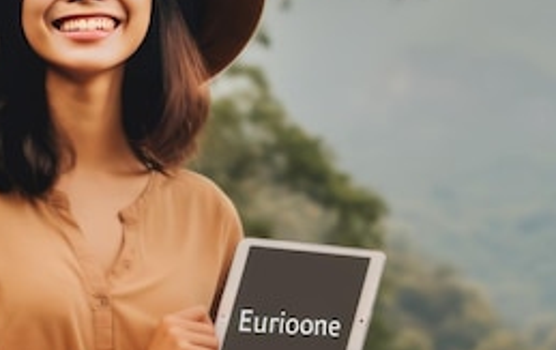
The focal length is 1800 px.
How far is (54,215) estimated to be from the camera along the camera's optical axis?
1.93m

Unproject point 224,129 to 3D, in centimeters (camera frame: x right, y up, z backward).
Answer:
(-45, 38, -1534)

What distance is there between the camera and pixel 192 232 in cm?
201

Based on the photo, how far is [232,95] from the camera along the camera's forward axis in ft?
51.9

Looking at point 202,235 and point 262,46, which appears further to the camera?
point 262,46

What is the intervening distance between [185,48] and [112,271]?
313mm

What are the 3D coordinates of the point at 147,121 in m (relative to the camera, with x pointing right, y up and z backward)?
(-0.15, 0.06, -2.07)

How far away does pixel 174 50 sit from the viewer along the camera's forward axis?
2080 millimetres

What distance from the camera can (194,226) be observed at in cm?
202

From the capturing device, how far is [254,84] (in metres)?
15.7

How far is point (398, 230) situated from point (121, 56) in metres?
73.3

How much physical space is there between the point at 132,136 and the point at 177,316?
11.3 inches

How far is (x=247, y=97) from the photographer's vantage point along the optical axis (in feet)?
51.6

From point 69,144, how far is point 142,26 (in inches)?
6.1

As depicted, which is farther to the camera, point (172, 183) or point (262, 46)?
point (262, 46)

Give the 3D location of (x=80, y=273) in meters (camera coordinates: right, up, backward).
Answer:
(-0.21, -0.10, -1.90)

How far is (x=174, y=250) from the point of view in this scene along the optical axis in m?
1.98

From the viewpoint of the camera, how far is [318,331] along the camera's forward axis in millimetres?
1876

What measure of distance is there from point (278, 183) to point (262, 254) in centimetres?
1372

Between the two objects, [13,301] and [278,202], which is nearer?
[13,301]

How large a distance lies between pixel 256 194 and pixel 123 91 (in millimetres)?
13364
